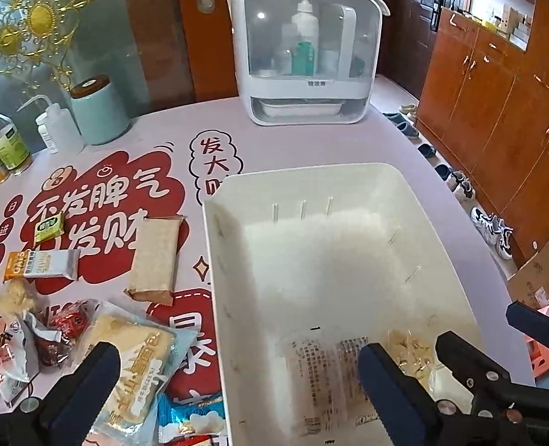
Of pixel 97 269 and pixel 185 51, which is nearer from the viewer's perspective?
pixel 97 269

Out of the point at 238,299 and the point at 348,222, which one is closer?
the point at 238,299

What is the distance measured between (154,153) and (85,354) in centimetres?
36.2

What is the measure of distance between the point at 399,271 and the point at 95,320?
1.203 feet

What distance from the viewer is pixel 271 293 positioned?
0.307 m

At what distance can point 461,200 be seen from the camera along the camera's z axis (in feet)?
4.793

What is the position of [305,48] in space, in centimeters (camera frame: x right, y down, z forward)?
(6.4, -30.7, 42.9)

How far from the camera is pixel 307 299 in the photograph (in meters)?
0.305

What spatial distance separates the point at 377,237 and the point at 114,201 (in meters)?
0.391

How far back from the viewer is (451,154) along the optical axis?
1.645 meters

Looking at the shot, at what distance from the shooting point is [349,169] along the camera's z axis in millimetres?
326

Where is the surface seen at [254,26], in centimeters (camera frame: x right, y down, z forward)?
(-1.8, -31.3, 37.0)

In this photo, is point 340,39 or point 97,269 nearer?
point 97,269

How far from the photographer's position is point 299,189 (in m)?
0.335

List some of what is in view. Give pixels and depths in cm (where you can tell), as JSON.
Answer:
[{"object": "mint canister", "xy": [99, 110], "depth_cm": 44.4}, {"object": "white bin", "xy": [224, 303]}, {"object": "orange-white box", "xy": [42, 265], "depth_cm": 28.1}, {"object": "blue-silver bag", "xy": [191, 419], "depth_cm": 19.8}, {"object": "large light-blue bread pack", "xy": [134, 368], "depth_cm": 21.9}, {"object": "brown-ended bar", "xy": [155, 257], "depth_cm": 31.8}]

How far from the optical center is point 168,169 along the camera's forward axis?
0.440 m

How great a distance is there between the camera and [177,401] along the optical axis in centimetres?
22.7

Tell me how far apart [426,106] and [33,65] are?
7.204ft
